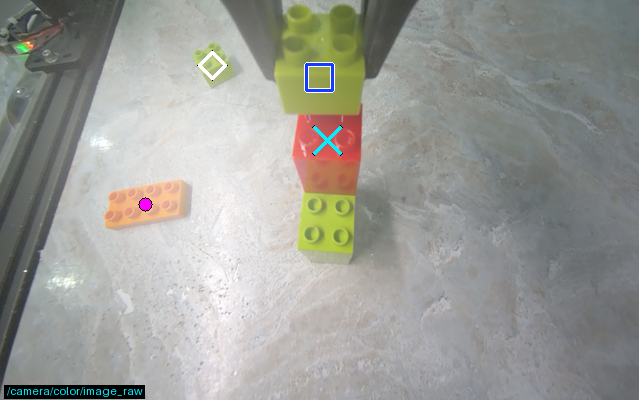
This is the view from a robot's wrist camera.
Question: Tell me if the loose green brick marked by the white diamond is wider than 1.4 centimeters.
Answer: Yes.

